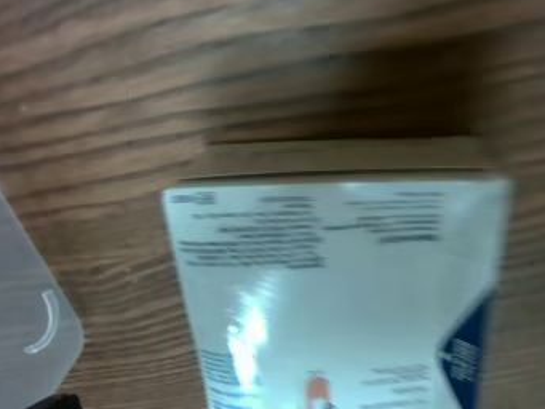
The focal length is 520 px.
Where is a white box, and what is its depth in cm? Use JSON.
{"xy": [338, 261], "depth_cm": 12.8}
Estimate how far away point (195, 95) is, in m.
0.15
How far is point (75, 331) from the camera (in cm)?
18.6
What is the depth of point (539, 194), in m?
0.15
